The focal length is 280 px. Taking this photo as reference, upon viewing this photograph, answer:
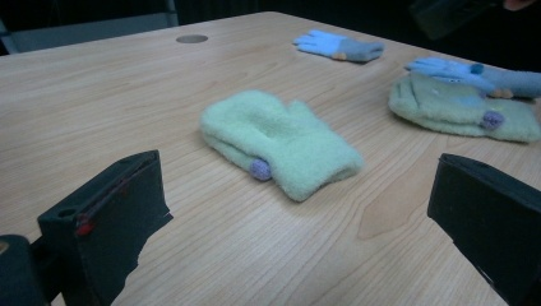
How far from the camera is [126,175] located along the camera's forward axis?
75mm

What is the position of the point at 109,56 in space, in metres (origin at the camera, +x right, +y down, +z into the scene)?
(-0.217, -0.130, 0.370)

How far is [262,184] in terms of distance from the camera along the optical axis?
0.602 ft

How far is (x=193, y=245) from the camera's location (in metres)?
0.15

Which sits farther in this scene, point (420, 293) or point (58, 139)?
point (58, 139)

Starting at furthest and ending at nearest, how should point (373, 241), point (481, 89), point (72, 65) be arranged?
point (72, 65) → point (481, 89) → point (373, 241)

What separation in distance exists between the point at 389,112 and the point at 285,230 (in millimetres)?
171

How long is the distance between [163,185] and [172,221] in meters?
0.03

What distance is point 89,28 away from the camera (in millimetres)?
1392

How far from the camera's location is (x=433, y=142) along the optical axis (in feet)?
0.74

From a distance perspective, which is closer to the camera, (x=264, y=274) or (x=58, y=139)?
(x=264, y=274)

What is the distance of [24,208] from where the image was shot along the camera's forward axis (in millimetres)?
162

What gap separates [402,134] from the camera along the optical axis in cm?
23.4

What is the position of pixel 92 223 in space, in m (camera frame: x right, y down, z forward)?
(-0.039, 0.016, 0.061)

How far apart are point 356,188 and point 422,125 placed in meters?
0.10

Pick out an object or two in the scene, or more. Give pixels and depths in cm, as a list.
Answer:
- blue glove [449, 68]: 33.3 cm
- light green mitten [281, 143]: 19.0 cm

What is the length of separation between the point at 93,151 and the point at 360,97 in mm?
246

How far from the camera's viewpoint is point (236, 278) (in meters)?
0.13
